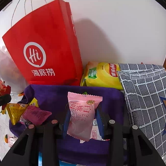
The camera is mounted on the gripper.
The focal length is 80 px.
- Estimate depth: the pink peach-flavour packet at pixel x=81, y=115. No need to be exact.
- Its depth is about 10 centimeters.
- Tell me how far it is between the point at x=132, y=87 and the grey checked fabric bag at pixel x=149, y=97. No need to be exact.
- Looks like 8 centimeters.
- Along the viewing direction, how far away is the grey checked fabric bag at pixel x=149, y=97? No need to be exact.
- I'd say 18 centimeters.
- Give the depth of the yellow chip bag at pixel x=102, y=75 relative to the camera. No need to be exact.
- That's 25 centimeters.
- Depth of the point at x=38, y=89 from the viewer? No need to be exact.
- That's 27 centimeters.
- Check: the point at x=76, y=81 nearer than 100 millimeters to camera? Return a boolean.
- false
